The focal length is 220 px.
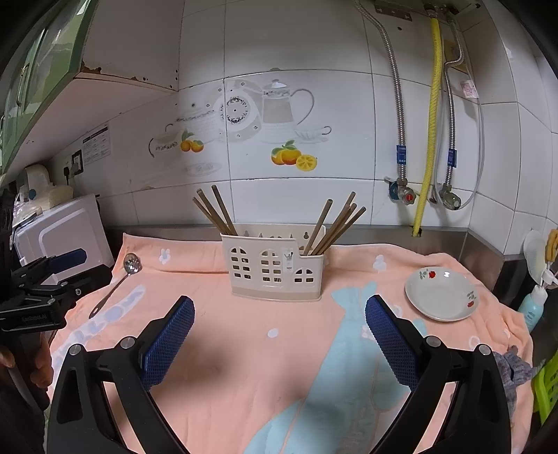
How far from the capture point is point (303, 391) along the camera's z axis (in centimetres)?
24.1

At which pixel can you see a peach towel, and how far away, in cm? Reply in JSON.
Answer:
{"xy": [243, 349], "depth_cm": 31.5}

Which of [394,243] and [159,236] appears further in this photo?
[159,236]

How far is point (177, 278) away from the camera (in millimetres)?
503

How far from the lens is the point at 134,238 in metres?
0.53

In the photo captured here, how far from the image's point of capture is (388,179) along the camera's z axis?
0.42m

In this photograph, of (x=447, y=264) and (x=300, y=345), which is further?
(x=447, y=264)

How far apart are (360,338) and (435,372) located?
312mm

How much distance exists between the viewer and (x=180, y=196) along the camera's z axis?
0.51 meters

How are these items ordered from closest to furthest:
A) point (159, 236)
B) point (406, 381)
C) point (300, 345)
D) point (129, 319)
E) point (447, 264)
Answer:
point (406, 381)
point (300, 345)
point (129, 319)
point (447, 264)
point (159, 236)

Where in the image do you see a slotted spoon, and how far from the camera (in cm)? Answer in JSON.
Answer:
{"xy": [118, 282], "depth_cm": 47.4}

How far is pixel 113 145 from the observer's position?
46.3 centimetres

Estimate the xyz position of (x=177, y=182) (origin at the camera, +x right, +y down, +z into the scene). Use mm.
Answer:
(-259, -140, 496)

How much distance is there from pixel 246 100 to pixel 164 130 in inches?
8.86

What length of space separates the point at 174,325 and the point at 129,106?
61.2 centimetres

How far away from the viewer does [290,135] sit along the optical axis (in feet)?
1.38

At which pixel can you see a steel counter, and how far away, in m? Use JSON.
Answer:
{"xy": [383, 233], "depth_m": 0.459}

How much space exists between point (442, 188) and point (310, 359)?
46.1 cm

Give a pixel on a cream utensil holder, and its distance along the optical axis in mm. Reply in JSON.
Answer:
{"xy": [275, 269], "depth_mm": 397}

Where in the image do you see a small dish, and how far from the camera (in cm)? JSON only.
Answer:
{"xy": [442, 295], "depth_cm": 36.3}

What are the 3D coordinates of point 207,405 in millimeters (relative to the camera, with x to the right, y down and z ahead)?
(-97, 230, 215)

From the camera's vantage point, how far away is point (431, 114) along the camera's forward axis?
29.7 cm
